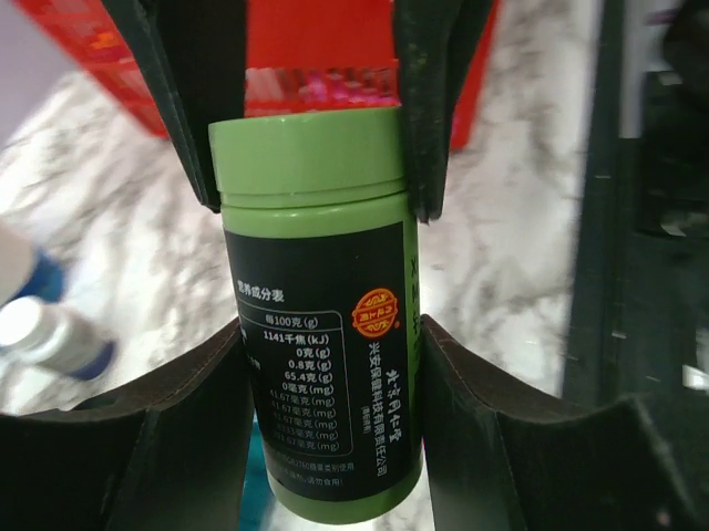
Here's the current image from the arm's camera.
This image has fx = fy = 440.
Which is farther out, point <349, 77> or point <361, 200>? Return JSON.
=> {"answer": "point <349, 77>"}
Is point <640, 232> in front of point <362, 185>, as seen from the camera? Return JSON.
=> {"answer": false}
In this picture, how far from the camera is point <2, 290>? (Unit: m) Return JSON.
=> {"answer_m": 0.376}
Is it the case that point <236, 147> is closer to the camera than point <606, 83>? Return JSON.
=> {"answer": true}
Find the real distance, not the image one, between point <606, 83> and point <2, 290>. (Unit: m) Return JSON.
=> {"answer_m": 0.619}
